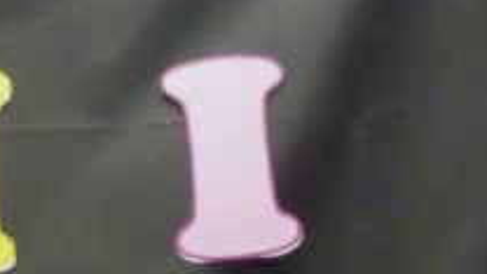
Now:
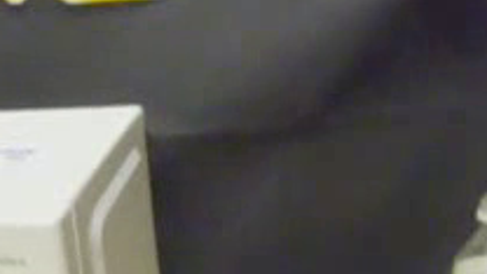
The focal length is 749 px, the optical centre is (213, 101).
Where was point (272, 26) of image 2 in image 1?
out of view
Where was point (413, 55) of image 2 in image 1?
out of view
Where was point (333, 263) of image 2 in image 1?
out of view
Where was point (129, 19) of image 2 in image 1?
out of view
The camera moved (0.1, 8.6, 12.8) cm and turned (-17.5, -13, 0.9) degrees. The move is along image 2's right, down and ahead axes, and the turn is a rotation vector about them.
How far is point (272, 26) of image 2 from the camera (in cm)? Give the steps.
In image 1: out of view, so can't triangulate
Depth by eye ≈ 80.7 cm
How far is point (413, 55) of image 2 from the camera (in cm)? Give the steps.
In image 1: out of view, so can't triangulate
Depth by eye ≈ 80.5 cm
